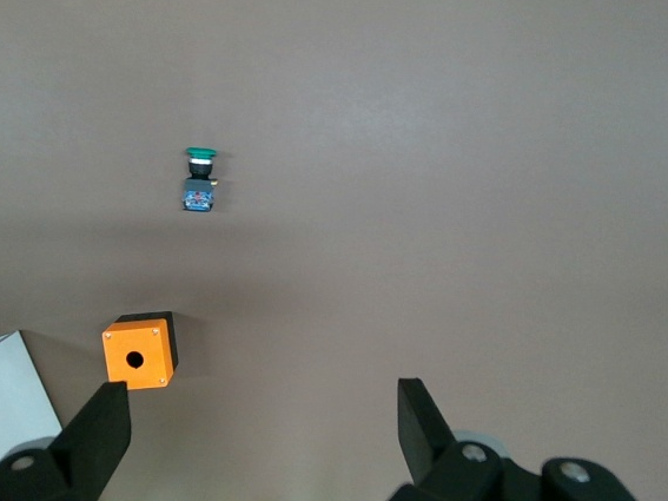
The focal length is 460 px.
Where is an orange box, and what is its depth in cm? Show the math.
Position in the image: (140, 341)
Edges: (105, 354), (175, 348)
Apparent size = √((175 − 105)² + (354 − 348)²) = 70 px
Real size ≈ 8.6 cm
Depth = focal length × real size ÷ apparent size = 460 × 8.6 ÷ 70 = 56.5 cm
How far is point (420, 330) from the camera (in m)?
0.628
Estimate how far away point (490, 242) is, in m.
0.612
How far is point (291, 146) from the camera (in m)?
0.591
